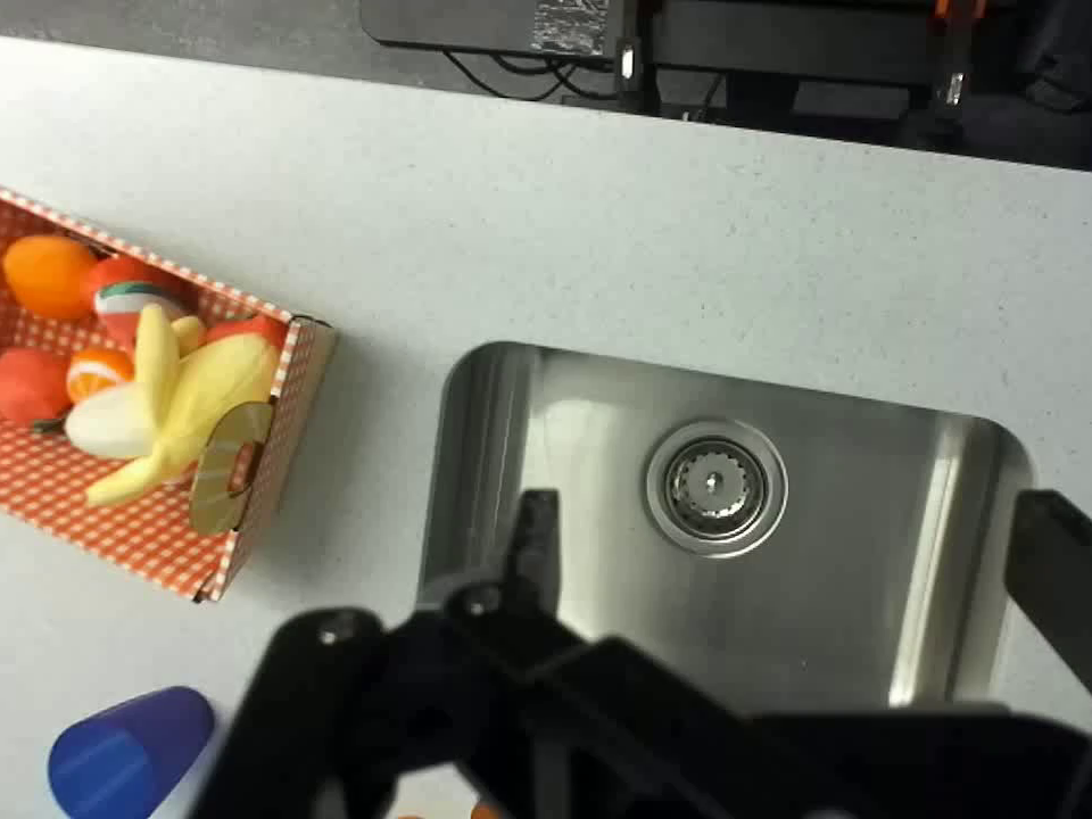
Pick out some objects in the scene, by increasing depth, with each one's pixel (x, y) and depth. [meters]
peeled banana toy: [180, 398]; 0.462 m
orange fruit toy: [90, 371]; 0.520 m
orange fruit toy: [46, 275]; 0.528 m
blue plastic cup: [121, 761]; 0.535 m
stainless steel sink: [778, 548]; 0.701 m
metal sink strainer: [716, 488]; 0.717 m

